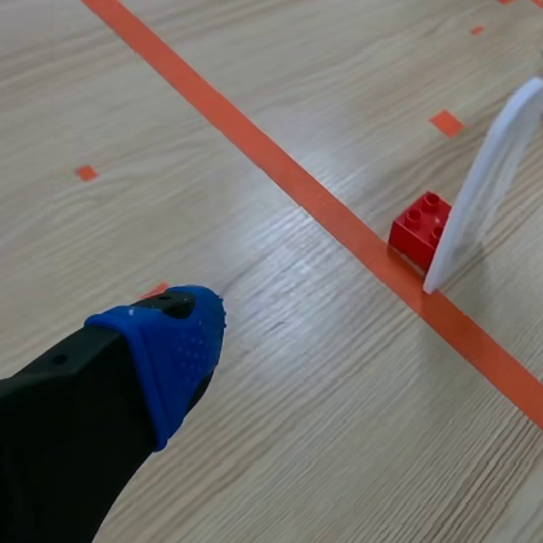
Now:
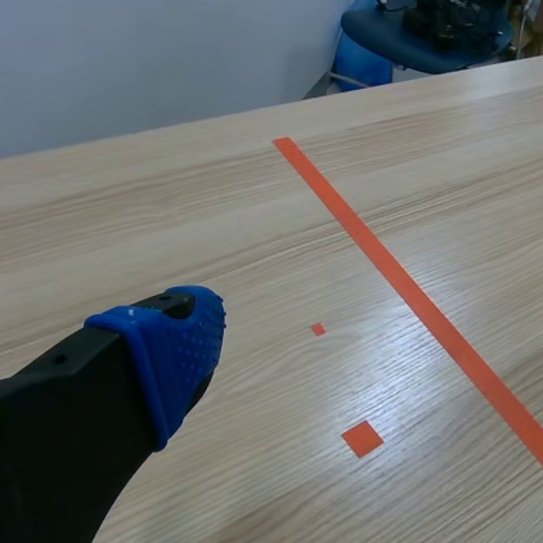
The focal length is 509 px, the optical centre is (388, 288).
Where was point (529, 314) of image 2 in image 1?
[382, 127]
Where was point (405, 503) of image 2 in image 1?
[226, 379]
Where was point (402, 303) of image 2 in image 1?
[209, 127]
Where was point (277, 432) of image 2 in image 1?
[28, 319]
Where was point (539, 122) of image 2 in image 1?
out of view
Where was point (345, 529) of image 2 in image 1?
hidden
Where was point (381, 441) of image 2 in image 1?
hidden
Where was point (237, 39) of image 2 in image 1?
out of view
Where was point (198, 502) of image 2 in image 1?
out of view
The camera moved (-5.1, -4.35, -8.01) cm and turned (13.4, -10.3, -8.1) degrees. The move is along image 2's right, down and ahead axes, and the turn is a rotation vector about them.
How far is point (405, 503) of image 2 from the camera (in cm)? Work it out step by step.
Match in image 1: (226, 379)
Lens distortion: small
Without the rotation = (226, 379) rotated by (-13.4, 10.3, 8.1) degrees = (295, 484)
Parallax in x = 295 - 405 = -110 px
Pixels from centre = 295 - 388 = -93 px
Depth = (focal length · move right - pixels from centre · move ahead) / parallax = (509 · (-5.1) - (-93) · (-8.01)) / (-110) = (-2595.9 - 744.93) / (-110) = -3340.83 / (-110) = 30.4 cm
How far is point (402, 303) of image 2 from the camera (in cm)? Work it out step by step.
Match in image 1: (209, 127)
Lens distortion: small
Without the rotation = (209, 127) rotated by (-13.4, 10.3, 8.1) degrees = (327, 240)
Parallax in x = 327 - 402 = -75 px
Pixels from centre = 327 - 388 = -61 px
Depth = (focal length · move right - pixels from centre · move ahead) / parallax = (509 · (-5.1) - (-61) · (-8.01)) / (-75) = (-2595.9 - 488.61) / (-75) = -3084.51 / (-75) = 41.1 cm
